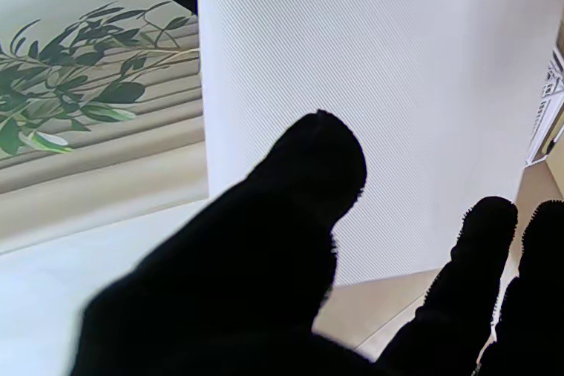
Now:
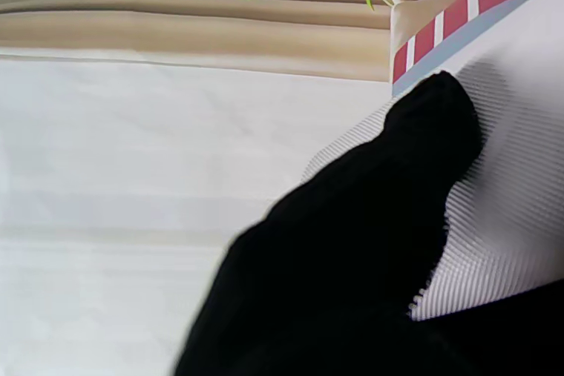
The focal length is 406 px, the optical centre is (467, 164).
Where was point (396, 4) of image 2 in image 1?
hidden
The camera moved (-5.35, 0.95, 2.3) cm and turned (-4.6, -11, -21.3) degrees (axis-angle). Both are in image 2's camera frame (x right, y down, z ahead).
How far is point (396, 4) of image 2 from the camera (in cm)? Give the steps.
In image 1: hidden, so can't triangulate
Depth by eye ≈ 56.7 cm
